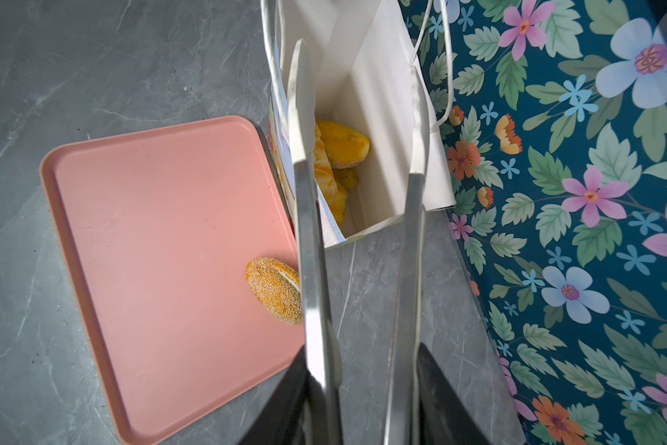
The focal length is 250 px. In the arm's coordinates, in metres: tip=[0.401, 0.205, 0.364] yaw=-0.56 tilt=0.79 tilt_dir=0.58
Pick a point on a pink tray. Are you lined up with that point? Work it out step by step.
Pink tray: pixel (166, 207)
Where the gripper would land if lowered straight down: (278, 297)
Offset right in the picture ~ -0.160 m
Offset up in the picture ~ 0.120 m
Picture right, in the arm's axes = (cos(yaw), sin(yaw)) = (cos(-0.56), sin(-0.56)) = (0.847, -0.531)
Picture up, in the arm's axes = (-sin(yaw), cos(yaw)) = (0.531, 0.847)
Move = offset right * picture right + offset up * picture up = -0.160 * (0.847, -0.531) + 0.120 * (0.531, 0.847) = (-0.072, 0.187) m
Target = tip + move = (0.401, 0.205) + (-0.072, 0.187) = (0.329, 0.392) m
Length of the move = sqrt((-0.072)**2 + 0.187**2) = 0.200 m
Lined up (within 0.02 m)? 0.200 >= 0.02, so no
